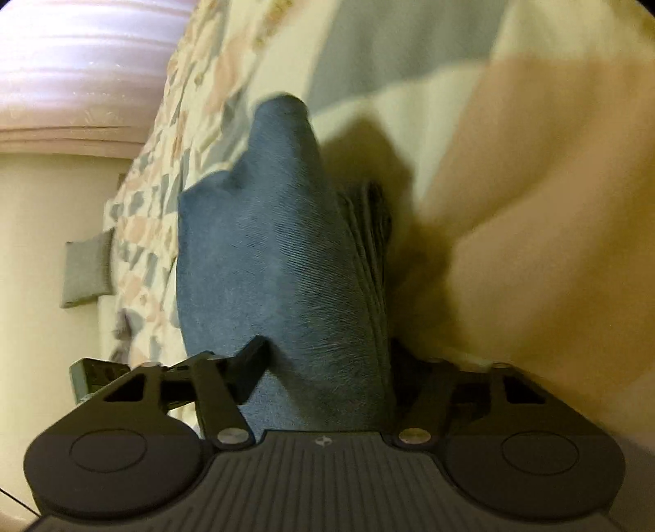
Say whether the spot at pixel (461, 332) is located less than 7.4 centimetres from the camera that shot this. Yes or no? no
4 centimetres: is the spot at pixel (545, 145) farther than that from the camera? Yes or no? yes
Could you figure out which of the spot at pixel (299, 473) and the spot at pixel (352, 121) is farther away? the spot at pixel (352, 121)
What's the as-the-crow-flies distance from the spot at pixel (529, 124) to the spot at pixel (548, 226)? 3.7 centimetres
How far is the spot at pixel (352, 215) from where the picture was taken? 11.4 centimetres
